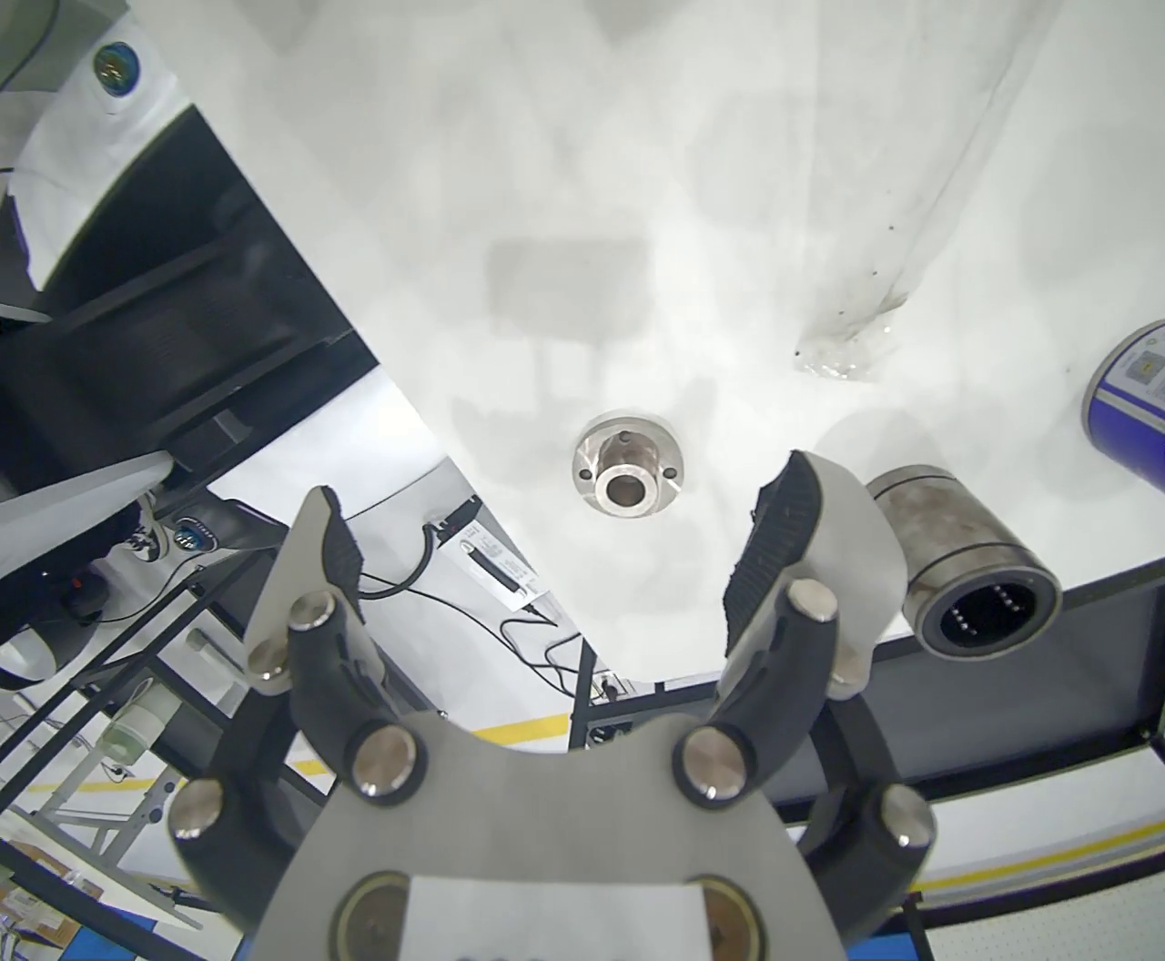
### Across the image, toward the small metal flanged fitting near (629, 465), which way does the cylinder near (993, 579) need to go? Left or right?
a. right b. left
b. left

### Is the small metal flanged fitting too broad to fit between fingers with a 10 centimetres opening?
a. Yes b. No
b. No

